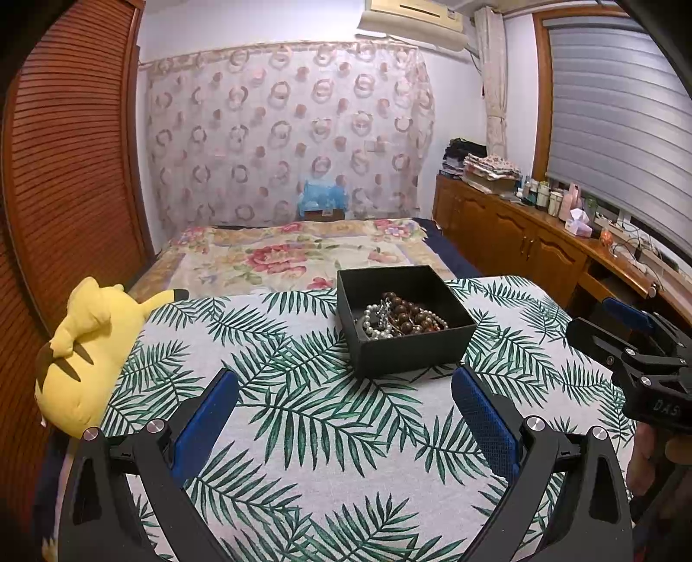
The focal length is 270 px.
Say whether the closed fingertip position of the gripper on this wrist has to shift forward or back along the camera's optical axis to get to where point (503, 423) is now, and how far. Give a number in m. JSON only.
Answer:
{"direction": "back", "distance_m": 0.064}

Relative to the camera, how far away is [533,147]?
53.66 inches

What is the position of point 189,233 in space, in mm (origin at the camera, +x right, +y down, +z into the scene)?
(-840, -327, 1231)

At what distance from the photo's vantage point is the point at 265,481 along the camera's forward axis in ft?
0.56

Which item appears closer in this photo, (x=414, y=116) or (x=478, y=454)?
(x=478, y=454)

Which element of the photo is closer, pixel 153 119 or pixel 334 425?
pixel 334 425

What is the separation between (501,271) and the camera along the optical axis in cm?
147.3

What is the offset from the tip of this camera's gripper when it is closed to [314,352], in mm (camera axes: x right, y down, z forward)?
(-35, 31, 163)

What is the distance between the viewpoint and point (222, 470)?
170 millimetres

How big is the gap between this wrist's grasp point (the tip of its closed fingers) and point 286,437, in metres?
0.13

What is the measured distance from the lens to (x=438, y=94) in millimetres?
1654

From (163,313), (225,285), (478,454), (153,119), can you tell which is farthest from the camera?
(153,119)

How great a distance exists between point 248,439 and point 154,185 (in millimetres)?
2298

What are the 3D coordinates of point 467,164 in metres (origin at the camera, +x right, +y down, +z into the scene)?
(0.877, -0.938, 1.614)

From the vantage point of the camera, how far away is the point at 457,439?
203 millimetres

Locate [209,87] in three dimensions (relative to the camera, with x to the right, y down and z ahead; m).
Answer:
(-1.011, -1.540, 1.333)

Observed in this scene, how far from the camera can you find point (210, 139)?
1570 millimetres

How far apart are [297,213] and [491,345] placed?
1.95 meters

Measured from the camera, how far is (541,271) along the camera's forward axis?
114.1cm

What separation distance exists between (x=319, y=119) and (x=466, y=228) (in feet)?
4.51

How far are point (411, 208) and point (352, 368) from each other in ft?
6.95

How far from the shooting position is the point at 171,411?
0.21 meters

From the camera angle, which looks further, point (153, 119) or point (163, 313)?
point (153, 119)

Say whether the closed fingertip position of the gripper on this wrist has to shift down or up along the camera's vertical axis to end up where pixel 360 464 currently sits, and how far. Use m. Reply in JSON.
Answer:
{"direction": "down", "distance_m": 0.106}

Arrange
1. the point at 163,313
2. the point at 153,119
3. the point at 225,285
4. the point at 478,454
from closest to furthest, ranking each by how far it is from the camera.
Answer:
1. the point at 478,454
2. the point at 163,313
3. the point at 225,285
4. the point at 153,119

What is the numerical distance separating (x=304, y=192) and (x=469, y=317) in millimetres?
1960

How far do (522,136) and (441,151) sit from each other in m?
0.74
